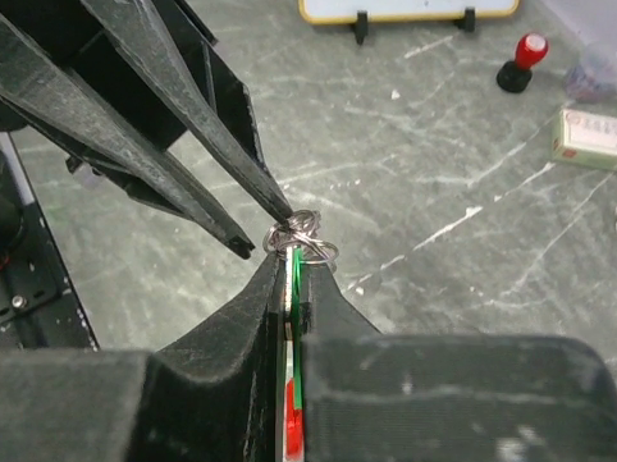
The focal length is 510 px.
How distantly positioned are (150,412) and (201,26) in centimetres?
17.6

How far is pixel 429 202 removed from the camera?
0.576 metres

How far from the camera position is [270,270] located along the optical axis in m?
0.132

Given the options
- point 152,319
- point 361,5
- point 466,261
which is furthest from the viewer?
point 361,5

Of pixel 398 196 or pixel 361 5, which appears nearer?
pixel 398 196

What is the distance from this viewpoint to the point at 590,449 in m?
0.034

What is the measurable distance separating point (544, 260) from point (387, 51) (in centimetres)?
32.9

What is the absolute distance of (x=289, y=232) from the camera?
0.156 meters

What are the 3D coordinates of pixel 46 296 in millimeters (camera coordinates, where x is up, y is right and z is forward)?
(-65, -263, 512)

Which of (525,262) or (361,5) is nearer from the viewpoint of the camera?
(525,262)

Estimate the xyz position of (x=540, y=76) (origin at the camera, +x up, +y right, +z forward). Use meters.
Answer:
(0.206, 0.310, 0.651)

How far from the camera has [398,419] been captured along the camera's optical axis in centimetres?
3.5

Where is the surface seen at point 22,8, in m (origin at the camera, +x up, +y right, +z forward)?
(0.068, -0.088, 0.151)

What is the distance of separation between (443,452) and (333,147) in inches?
22.69

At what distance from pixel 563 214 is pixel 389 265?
0.219 m

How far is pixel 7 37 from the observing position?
0.450 ft

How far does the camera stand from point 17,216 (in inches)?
20.63

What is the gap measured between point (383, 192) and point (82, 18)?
17.66 inches

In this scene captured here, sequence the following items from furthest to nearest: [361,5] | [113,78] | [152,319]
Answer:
[361,5], [152,319], [113,78]

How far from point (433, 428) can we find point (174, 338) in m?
0.504

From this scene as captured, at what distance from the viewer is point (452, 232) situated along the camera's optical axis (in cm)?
56.4

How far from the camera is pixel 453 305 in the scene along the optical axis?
21.03 inches

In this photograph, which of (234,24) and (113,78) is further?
(234,24)
